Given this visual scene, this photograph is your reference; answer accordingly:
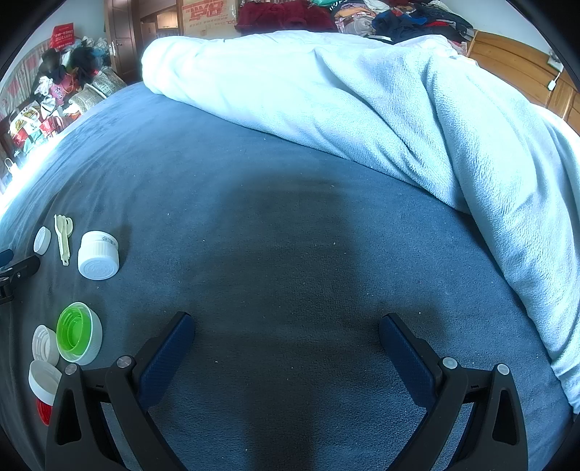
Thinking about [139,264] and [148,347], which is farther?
[139,264]

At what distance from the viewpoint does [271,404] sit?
83 millimetres

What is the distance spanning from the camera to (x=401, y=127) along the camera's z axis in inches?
5.81

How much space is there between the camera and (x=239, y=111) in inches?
9.75

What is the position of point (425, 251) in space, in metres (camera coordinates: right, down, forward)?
(0.095, 0.001, 0.131)

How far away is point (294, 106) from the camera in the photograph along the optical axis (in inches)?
8.32

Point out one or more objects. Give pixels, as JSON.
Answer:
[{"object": "tipped green-lined cap", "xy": [78, 333]}]

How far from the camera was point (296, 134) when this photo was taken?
0.214m

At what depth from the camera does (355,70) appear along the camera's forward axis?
178 millimetres

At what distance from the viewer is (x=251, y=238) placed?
138mm

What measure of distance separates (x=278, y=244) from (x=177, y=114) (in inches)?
12.86

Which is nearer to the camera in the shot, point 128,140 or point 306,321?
point 306,321

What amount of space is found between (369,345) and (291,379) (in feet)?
0.137

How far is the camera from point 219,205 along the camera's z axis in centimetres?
15.5

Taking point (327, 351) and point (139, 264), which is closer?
point (327, 351)

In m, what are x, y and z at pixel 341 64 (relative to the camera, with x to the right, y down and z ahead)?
(0.065, -0.216, 0.188)

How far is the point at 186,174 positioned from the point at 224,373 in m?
0.168

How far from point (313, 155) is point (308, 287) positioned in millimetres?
138
